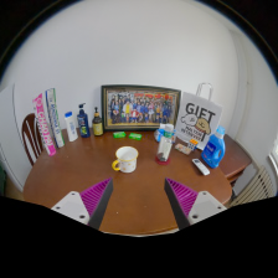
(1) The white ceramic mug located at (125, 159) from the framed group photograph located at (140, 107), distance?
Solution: About 18 inches.
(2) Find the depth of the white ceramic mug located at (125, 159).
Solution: About 17 inches.
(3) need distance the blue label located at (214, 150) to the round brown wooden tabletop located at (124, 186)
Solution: About 20 inches.
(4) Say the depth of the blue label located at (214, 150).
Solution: About 20 inches.
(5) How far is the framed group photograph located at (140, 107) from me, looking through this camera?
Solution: About 30 inches.
